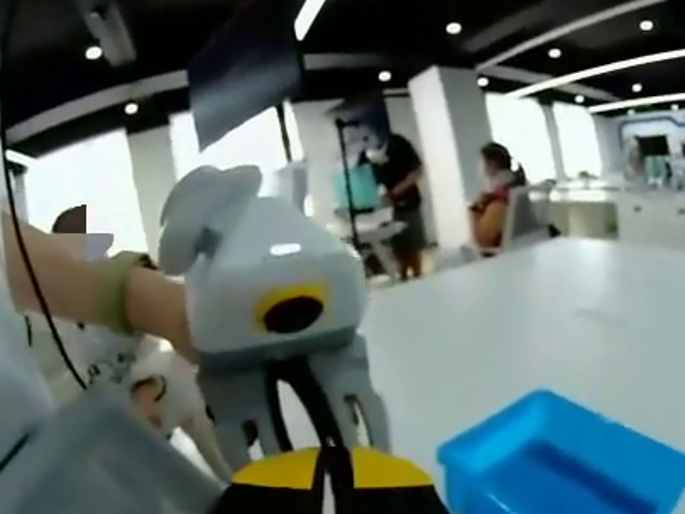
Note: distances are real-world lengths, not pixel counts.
Pixel (479, 87) and pixel (411, 247) sit about 2.47 m from each other.
Pixel (427, 147) and pixel (391, 301) sit about 3.73 m from each other.
Pixel (149, 0) and pixel (575, 122) sit about 6.10 m from each other.
The camera sees pixel (391, 301) at a depth of 0.78 m.
The camera sees pixel (479, 87) at a depth of 3.65 m.
